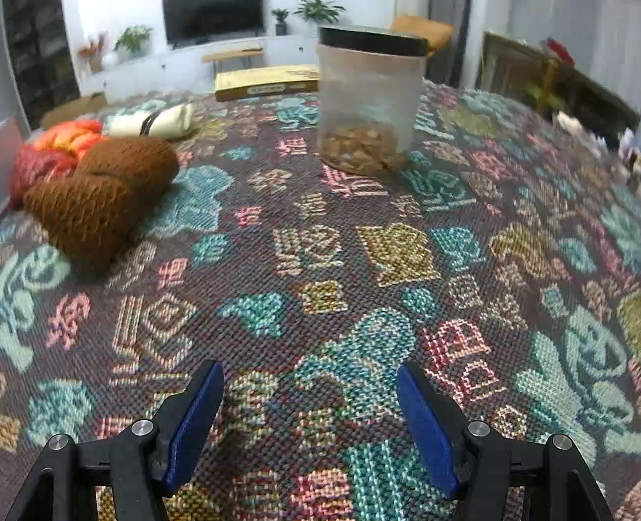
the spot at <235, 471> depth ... 4 in
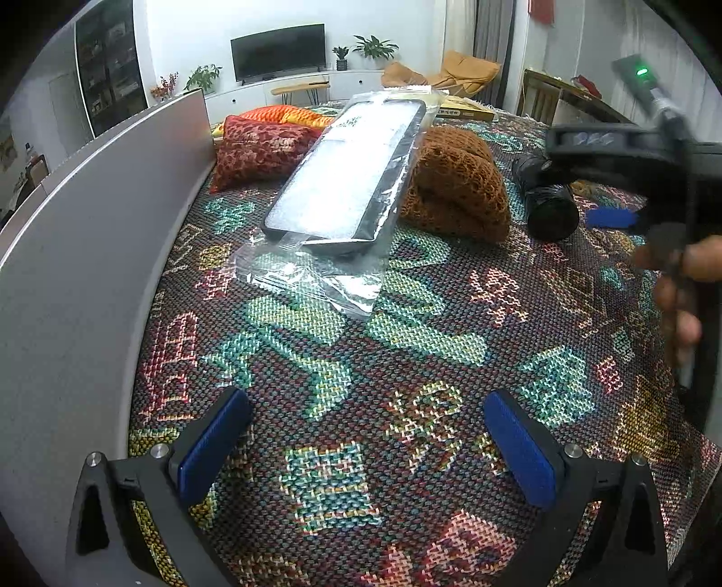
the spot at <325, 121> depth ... 9 in
